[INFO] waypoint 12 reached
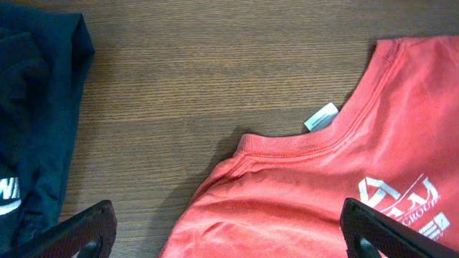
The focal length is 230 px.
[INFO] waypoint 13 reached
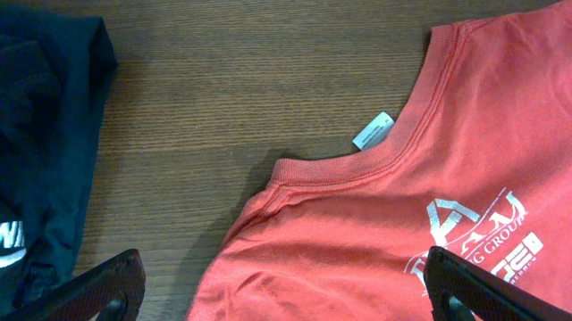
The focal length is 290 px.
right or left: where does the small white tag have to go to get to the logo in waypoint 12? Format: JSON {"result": "left"}
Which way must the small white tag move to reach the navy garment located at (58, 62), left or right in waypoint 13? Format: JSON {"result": "left"}
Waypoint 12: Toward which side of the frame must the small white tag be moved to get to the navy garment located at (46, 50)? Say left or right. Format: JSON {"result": "left"}
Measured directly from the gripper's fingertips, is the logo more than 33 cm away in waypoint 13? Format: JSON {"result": false}
